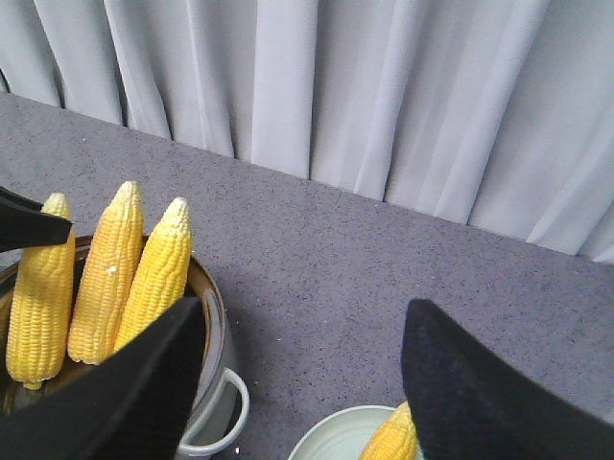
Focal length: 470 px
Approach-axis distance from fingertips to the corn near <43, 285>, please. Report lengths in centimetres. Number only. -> 27.6
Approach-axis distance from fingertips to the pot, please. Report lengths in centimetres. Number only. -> 20.8
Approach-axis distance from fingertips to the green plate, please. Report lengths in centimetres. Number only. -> 26.5
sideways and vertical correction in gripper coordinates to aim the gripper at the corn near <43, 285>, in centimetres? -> left: 23.1, then down: 14.0
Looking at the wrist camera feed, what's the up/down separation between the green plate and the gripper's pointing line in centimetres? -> down: 30.7
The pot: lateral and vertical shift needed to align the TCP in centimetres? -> left: 8.4, then down: 25.2
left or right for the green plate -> right
